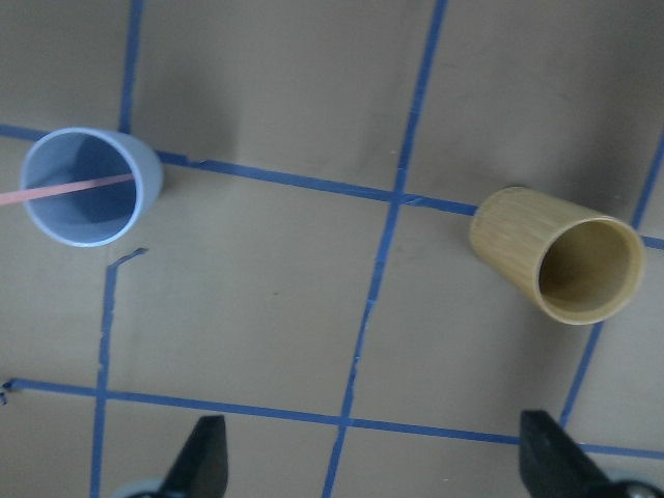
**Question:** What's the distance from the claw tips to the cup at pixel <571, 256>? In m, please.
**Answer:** The gap is 0.326 meters.

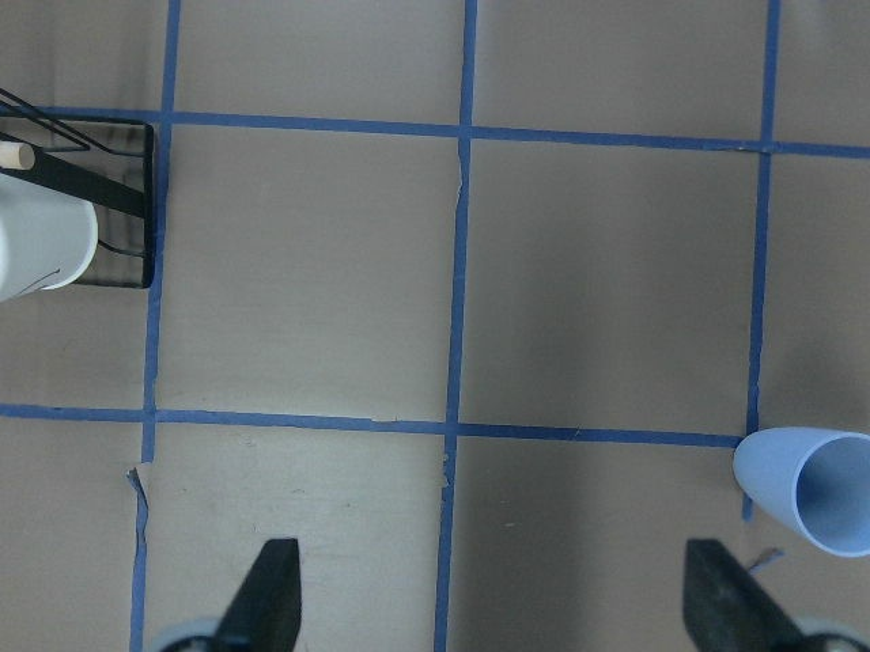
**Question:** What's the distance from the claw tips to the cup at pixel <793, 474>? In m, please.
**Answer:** The gap is 0.332 meters.

